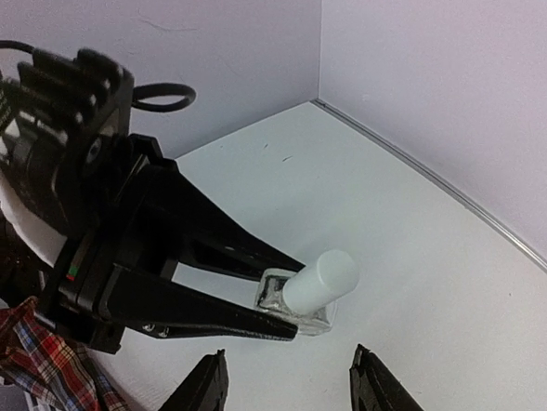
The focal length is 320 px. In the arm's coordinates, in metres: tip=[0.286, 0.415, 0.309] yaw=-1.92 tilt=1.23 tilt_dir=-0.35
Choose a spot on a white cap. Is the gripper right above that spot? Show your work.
White cap: at (322, 282)
Spot straight below the gripper: below the image
Gap right in the image ≈ 0.008 m
Gap up in the image ≈ 0.024 m
Image right, in the arm's axes = (cos(yaw), sin(yaw)) = (cos(-1.92), sin(-1.92)) = (-0.342, -0.940)
Image up, in the arm's axes = (-sin(yaw), cos(yaw)) = (0.940, -0.342)
Move = gap right · image right + gap up · image up = 0.008 · (-0.342, -0.940) + 0.024 · (0.940, -0.342) = (0.020, -0.016) m
New position = tip + move = (0.286, 0.415) + (0.020, -0.016) = (0.306, 0.399) m
Distance to move = √(0.020² + (-0.016)²) = 0.026 m
Lined up (within 0.02 m)? 0.026 ≥ 0.02, so no
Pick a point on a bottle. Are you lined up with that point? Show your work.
Bottle: at (302, 298)
Spot straight below the gripper: below the image
Gap right in the image ≈ 0.002 m
Gap up in the image ≈ 0.024 m
Image right, in the arm's axes = (cos(yaw), sin(yaw)) = (cos(-1.92), sin(-1.92)) = (-0.342, -0.940)
Image up, in the arm's axes = (-sin(yaw), cos(yaw)) = (0.940, -0.342)
Move = gap right · image right + gap up · image up = 0.002 · (-0.342, -0.940) + 0.024 · (0.940, -0.342) = (0.022, -0.010) m
New position = tip + move = (0.286, 0.415) + (0.022, -0.010) = (0.308, 0.405) m
Distance to move = √(0.022² + (-0.010)²) = 0.024 m
Lined up (within 0.02 m)? 0.024 ≥ 0.02, so no
